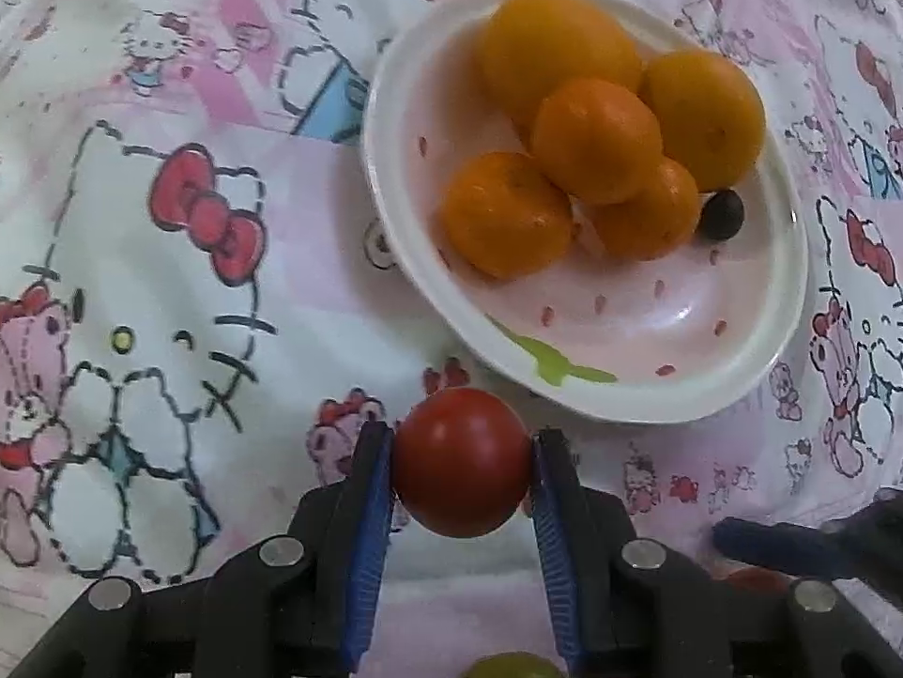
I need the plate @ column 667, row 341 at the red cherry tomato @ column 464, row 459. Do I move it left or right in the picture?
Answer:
Left.
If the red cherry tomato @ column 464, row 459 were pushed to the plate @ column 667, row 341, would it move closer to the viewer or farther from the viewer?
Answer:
Farther.
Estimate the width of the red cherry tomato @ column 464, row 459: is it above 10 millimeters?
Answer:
Yes.
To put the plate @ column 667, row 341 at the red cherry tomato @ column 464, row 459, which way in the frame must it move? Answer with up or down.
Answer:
Down.
